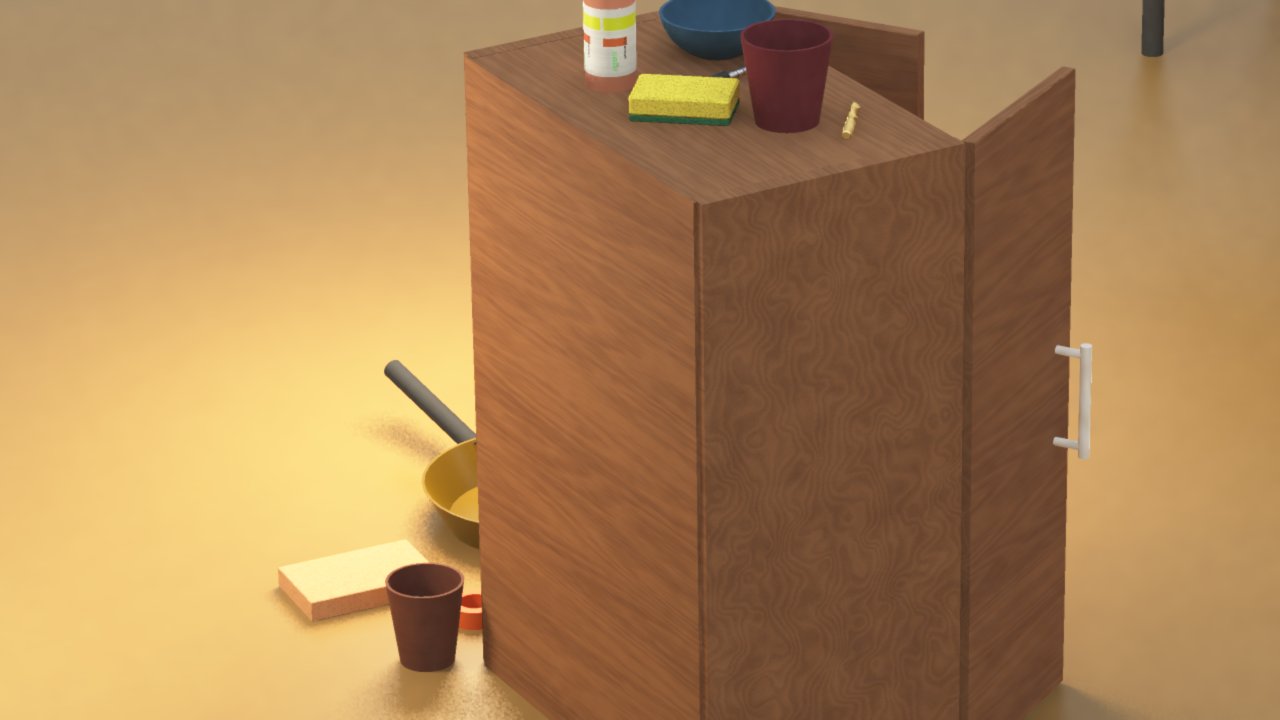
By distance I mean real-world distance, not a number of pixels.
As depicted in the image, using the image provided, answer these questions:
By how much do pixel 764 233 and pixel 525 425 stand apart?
1.472 feet

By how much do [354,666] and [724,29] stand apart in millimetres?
744

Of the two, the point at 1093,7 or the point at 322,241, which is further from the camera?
the point at 1093,7

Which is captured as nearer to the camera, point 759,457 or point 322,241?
point 759,457

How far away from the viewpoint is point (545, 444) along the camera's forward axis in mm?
4711

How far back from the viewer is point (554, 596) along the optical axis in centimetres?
476.7

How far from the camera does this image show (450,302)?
5.76m

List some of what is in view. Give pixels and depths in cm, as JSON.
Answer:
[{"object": "bowl", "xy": [712, 24], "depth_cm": 471.2}]

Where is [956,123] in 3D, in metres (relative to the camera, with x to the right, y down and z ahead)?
(0.391, -0.292, 6.238)

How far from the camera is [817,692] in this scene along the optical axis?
15.094 ft

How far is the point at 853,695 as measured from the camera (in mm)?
4624

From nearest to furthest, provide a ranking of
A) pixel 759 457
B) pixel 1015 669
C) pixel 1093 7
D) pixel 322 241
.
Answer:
pixel 759 457, pixel 1015 669, pixel 322 241, pixel 1093 7

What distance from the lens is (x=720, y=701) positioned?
4547 mm

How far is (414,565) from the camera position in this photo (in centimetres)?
495.1

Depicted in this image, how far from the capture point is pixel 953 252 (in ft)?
14.76

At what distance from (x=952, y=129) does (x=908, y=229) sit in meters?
1.77

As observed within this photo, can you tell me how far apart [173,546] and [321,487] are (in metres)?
0.20

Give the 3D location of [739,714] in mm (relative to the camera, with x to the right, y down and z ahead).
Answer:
(90, 320, 4563)
